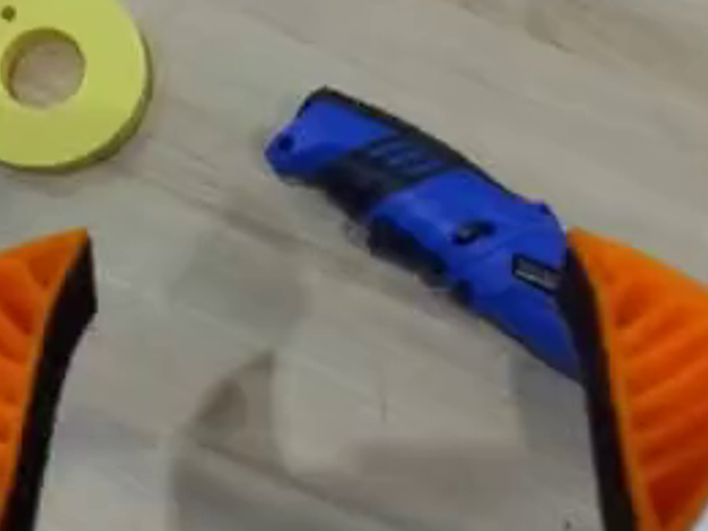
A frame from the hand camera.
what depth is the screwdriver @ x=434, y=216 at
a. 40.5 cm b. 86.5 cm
a. 40.5 cm
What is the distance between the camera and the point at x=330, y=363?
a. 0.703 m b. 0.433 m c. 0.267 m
b. 0.433 m
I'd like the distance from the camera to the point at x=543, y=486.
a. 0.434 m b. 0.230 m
a. 0.434 m
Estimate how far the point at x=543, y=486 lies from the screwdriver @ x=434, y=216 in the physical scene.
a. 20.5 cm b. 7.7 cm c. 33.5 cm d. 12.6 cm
d. 12.6 cm
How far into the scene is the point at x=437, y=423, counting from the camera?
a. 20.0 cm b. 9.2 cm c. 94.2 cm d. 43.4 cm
d. 43.4 cm
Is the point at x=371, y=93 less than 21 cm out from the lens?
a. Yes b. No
b. No
